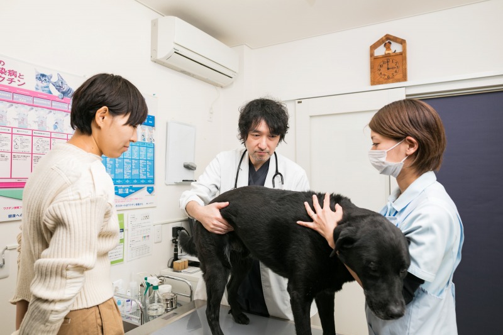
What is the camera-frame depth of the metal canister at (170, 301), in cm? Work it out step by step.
Opposite edges: (167, 292), (172, 310)
True span across the view ~ 13.3 cm
Span in the image = sqrt((172 - 167)**2 + (310 - 292)**2) = 19 px
Focal length ~ 310 px
Distance from the camera = focal length * true span / span in the image = 310 * 13.3 / 19 = 217.0 cm
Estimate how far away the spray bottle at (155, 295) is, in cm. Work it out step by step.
Opposite edges: (155, 277), (155, 318)
True span across the view ~ 29.1 cm
Span in the image = 318 - 277 = 41 px
Distance from the camera = focal length * true span / span in the image = 310 * 29.1 / 41 = 220.0 cm
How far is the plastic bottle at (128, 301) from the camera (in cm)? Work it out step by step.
Opposite edges: (129, 289), (127, 313)
True span across the view ~ 16.8 cm
Span in the image = sqrt((129 - 127)**2 + (313 - 289)**2) = 24 px
Distance from the camera = focal length * true span / span in the image = 310 * 16.8 / 24 = 217.0 cm
